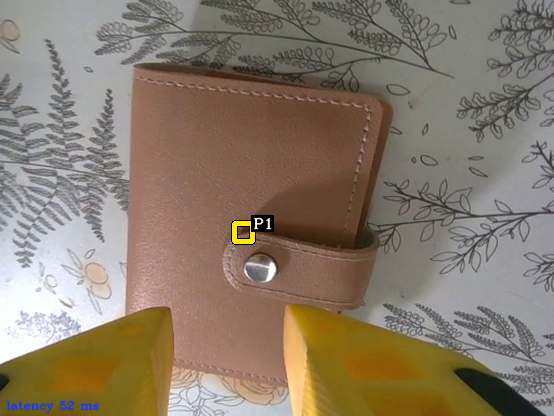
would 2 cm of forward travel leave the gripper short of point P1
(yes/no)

yes

